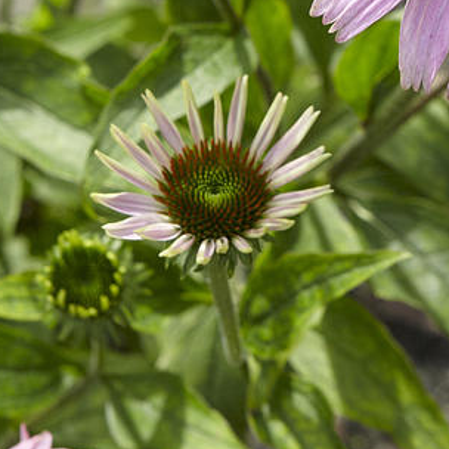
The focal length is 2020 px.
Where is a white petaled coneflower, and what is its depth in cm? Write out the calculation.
Position in the image: (211, 177)
Edges: (96, 201), (327, 151)
Apparent size = sqrt((327 - 96)^2 + (201 - 151)^2) = 236 px
Actual size ≈ 4.7 cm
Depth = focal length * actual size / apparent size = 2020 * 4.7 / 236 = 40.2 cm
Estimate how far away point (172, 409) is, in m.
0.466
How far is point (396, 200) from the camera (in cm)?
51.0
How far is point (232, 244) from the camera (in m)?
0.399
